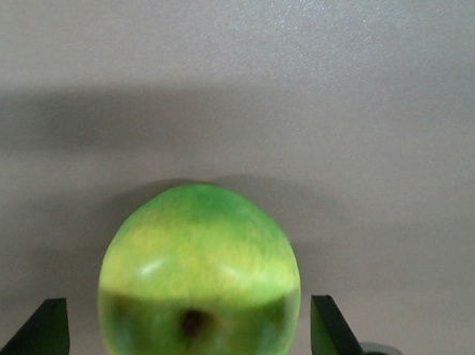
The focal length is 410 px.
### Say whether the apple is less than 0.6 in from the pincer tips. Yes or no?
No

